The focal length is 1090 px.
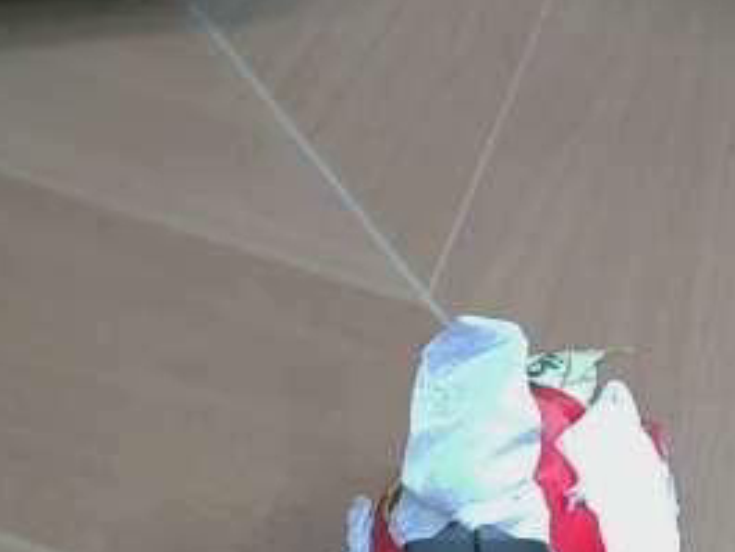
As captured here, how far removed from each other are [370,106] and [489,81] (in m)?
0.07

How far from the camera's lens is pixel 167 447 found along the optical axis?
0.32 meters

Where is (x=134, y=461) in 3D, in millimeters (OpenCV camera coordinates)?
(-66, 53, 310)

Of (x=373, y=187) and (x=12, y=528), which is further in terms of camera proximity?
(x=373, y=187)

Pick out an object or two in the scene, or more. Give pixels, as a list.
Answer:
- crumpled garbage [514, 450]

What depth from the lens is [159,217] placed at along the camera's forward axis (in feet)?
1.30

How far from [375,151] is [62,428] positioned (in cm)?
18.9

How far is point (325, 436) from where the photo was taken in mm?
327

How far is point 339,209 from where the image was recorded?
416mm

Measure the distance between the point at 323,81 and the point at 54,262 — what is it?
16.8 centimetres

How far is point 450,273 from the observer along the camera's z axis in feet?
1.30

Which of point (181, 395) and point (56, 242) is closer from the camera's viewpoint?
point (181, 395)

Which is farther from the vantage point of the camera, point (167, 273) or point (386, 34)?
point (386, 34)

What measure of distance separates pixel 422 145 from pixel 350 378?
14.6 centimetres

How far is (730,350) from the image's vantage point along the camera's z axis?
0.39 metres

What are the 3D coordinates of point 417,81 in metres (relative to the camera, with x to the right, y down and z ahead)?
(0.023, -0.089, 0.502)

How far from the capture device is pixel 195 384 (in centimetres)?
33.6

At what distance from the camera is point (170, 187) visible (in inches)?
16.12
